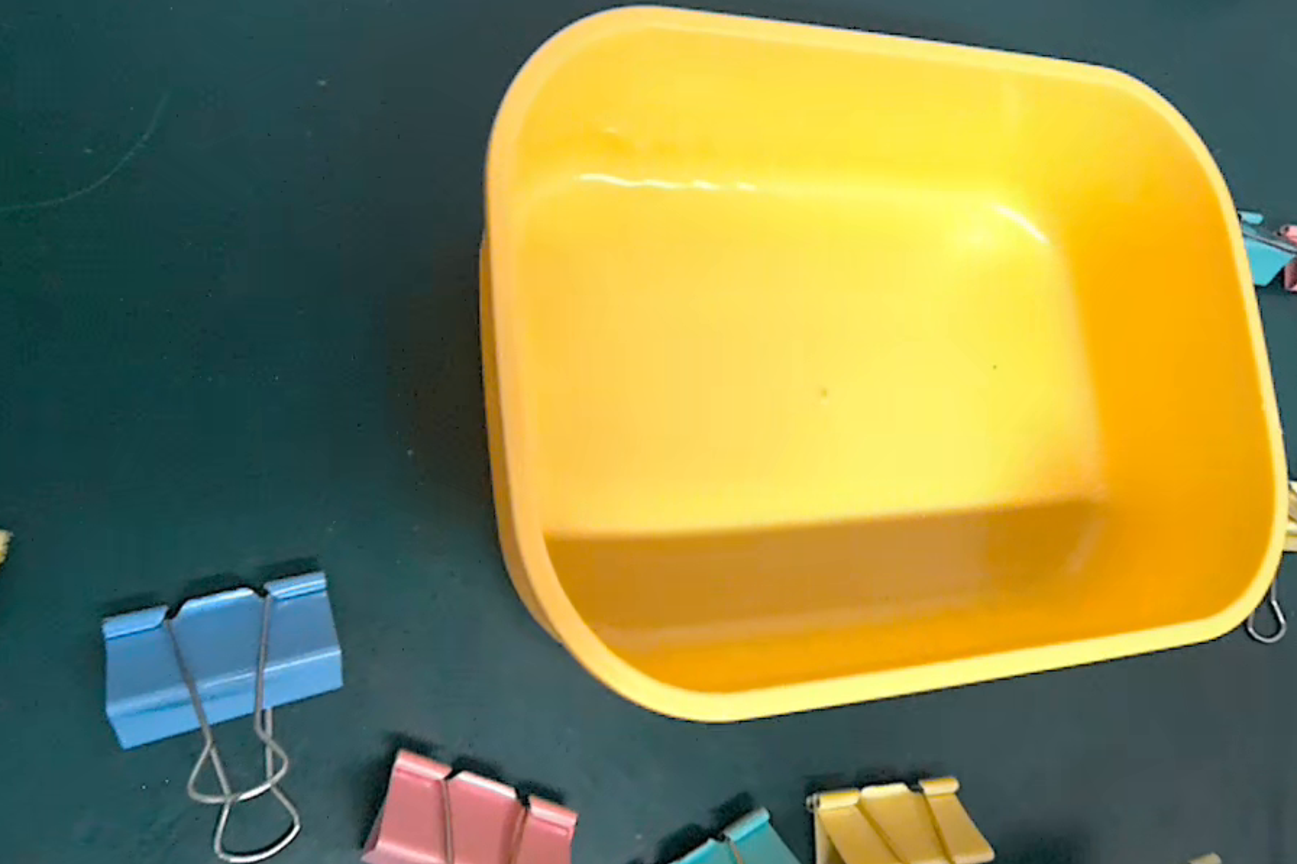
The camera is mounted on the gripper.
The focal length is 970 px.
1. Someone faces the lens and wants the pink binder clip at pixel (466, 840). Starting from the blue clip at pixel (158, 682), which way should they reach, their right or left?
Left
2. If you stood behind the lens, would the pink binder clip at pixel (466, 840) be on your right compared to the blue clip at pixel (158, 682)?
Yes
